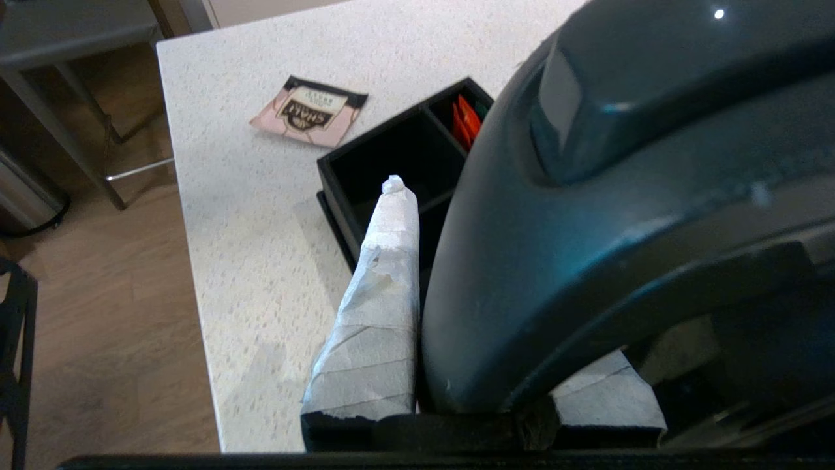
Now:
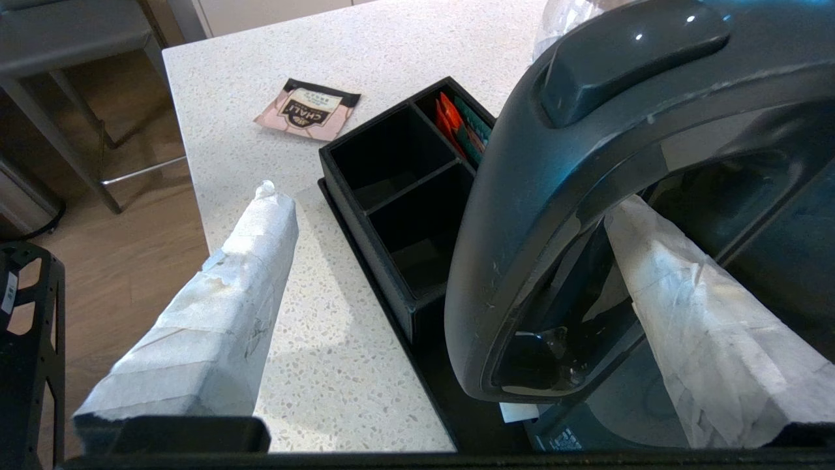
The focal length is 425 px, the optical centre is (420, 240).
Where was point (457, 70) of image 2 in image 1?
[475, 68]
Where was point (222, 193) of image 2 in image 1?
[210, 204]
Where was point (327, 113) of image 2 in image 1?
[331, 116]
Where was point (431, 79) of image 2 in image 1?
[446, 78]
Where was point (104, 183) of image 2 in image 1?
[108, 178]
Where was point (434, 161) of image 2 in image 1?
[448, 176]
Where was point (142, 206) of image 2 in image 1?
[146, 202]
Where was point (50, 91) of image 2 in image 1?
[58, 84]
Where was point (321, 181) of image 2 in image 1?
[320, 194]
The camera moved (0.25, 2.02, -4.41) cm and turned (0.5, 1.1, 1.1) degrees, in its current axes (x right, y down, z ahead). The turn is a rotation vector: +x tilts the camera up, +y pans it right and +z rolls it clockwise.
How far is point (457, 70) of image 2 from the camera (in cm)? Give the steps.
Match in image 1: (475, 68)
Lens distortion: small
With the camera's turn undone = (475, 68) rotated by (-0.5, -1.1, -1.1) degrees = (463, 72)
Shift in x = 463 - 457 = 6 px, too small to triangulate
Estimated depth: about 52.0 cm
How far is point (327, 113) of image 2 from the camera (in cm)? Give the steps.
Match in image 1: (331, 116)
Lens distortion: small
With the camera's turn undone = (331, 116) rotated by (-0.5, -1.1, -1.1) degrees = (320, 121)
Shift in y = 121 - 113 = 8 px, too small to triangulate
Estimated depth: about 45.8 cm
